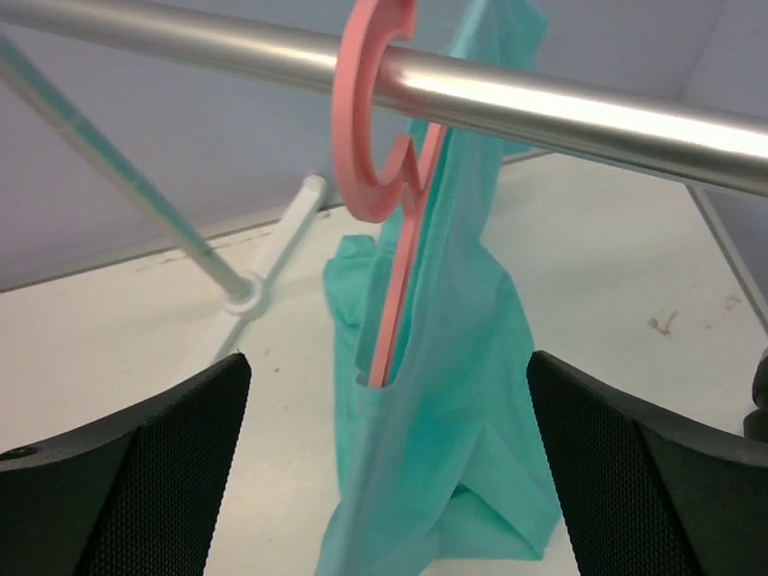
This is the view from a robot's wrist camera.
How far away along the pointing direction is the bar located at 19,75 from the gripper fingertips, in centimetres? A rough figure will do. 19
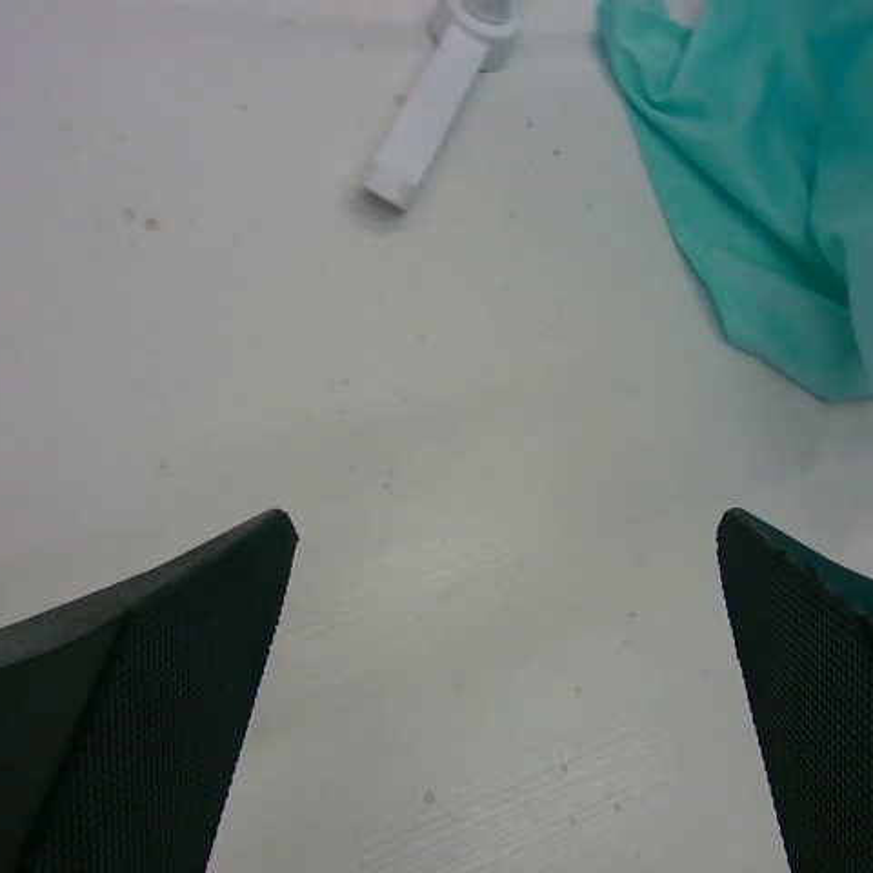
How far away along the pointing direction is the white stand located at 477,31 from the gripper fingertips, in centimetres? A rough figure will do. 44
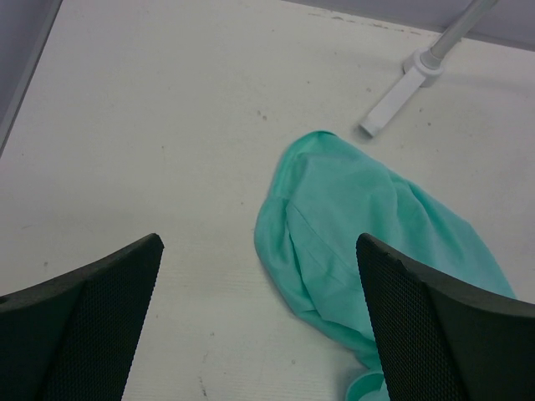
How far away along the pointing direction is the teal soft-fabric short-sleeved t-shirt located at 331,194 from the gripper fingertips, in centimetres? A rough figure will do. 20
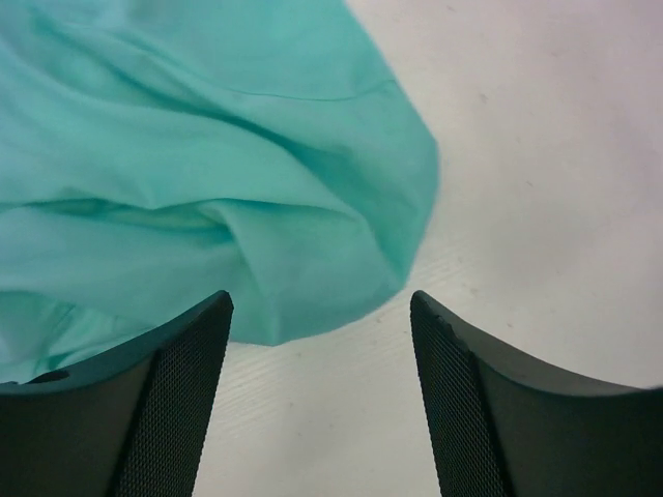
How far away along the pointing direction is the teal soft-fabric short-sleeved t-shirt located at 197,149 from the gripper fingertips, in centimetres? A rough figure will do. 13
